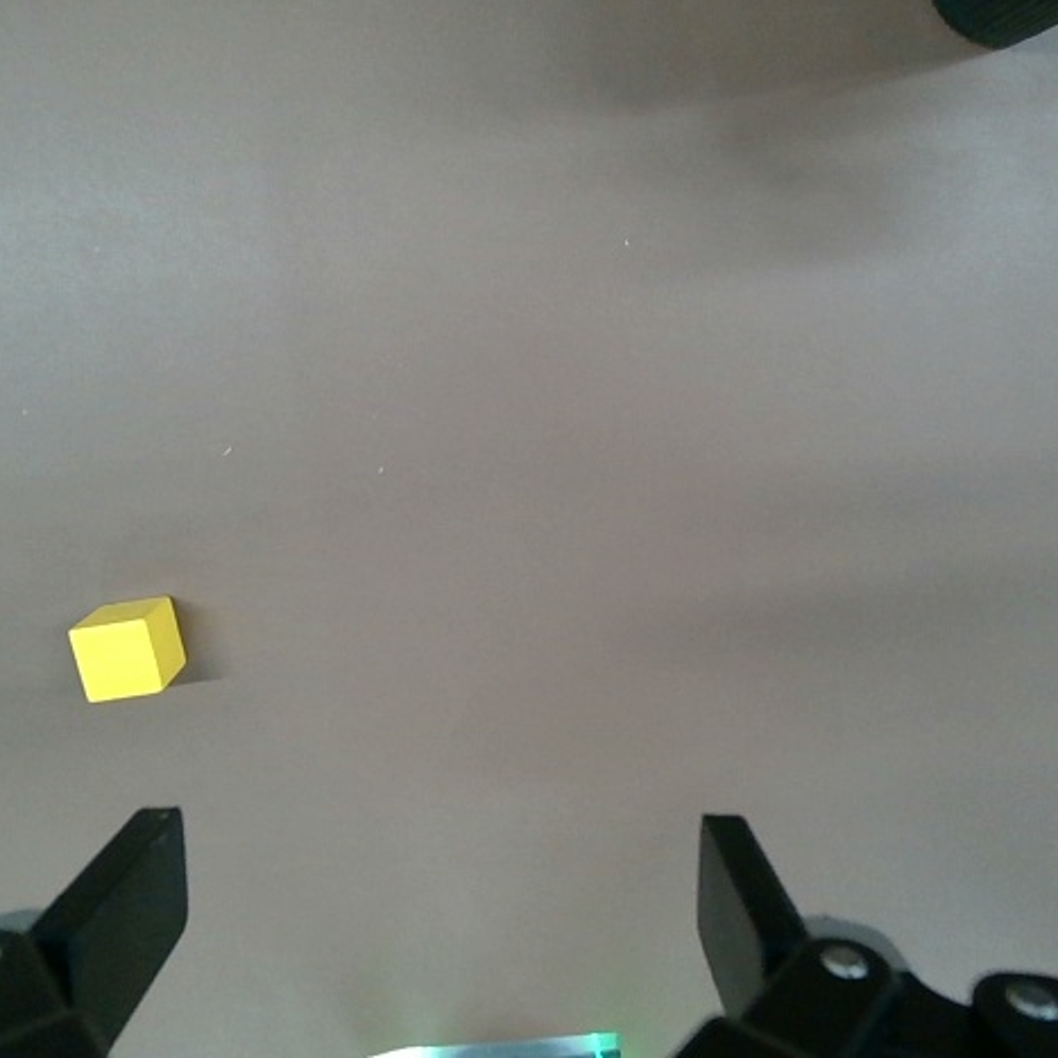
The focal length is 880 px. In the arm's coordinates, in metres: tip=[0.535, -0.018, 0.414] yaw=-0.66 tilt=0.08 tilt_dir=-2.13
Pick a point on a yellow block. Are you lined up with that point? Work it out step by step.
Yellow block: pixel (128, 649)
Going straight down, the gripper lands at: (480, 486)
Error right in the image ≈ -0.218 m
Error up in the image ≈ -0.089 m
Image right, in the arm's axes = (cos(yaw), sin(yaw)) = (cos(-0.66), sin(-0.66)) = (0.790, -0.613)
Image up, in the arm's axes = (-sin(yaw), cos(yaw)) = (0.613, 0.790)
Move = error right × image right + error up × image up = -0.218 × (0.790, -0.613) + (-0.089) × (0.613, 0.790) = (-0.227, 0.063) m
Goal = tip + move = (0.535, -0.018) + (-0.227, 0.063) = (0.308, 0.045) m
Length of the move = √((-0.227)² + 0.063²) = 0.236 m
Lined up (within 0.02 m)? 0.236 ≥ 0.02, so no
